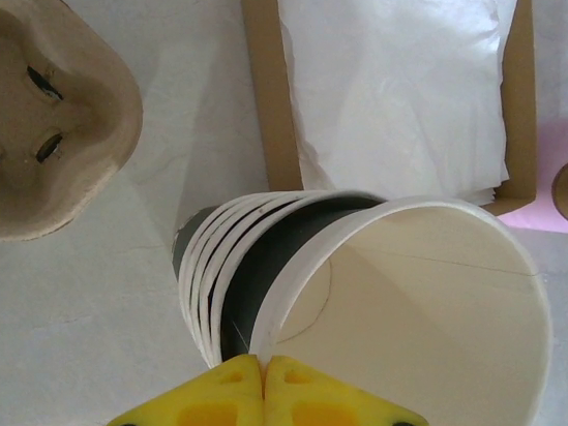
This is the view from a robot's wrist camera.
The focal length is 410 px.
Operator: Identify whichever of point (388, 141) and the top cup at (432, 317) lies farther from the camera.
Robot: point (388, 141)
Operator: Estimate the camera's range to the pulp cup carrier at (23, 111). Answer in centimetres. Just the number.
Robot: 21.1
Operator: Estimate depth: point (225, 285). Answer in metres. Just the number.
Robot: 0.128
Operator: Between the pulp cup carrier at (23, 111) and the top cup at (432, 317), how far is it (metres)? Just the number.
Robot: 0.223
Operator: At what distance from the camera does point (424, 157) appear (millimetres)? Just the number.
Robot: 329
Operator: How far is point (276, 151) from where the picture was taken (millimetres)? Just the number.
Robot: 287
